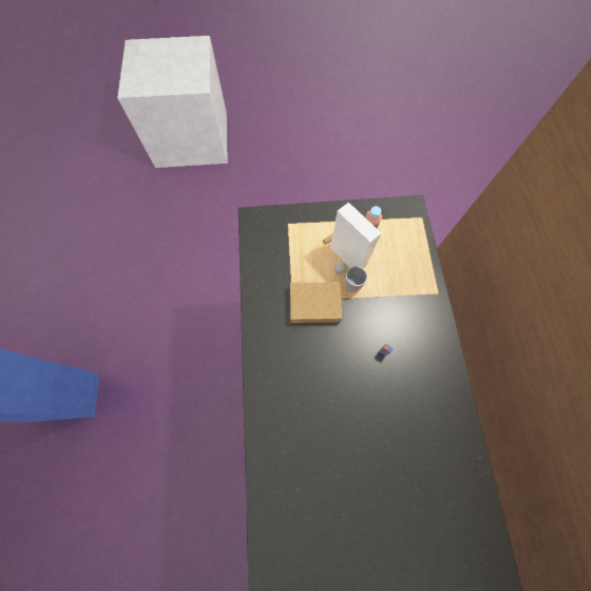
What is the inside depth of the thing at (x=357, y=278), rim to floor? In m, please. 0.060
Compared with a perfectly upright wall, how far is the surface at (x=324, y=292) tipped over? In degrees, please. 90
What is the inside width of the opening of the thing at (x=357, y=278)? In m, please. 0.057
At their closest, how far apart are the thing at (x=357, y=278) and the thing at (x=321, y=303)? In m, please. 0.015
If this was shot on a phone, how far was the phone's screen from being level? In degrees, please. 20
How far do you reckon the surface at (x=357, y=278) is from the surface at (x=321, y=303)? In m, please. 0.150
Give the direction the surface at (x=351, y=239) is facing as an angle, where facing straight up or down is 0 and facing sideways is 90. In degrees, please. 90
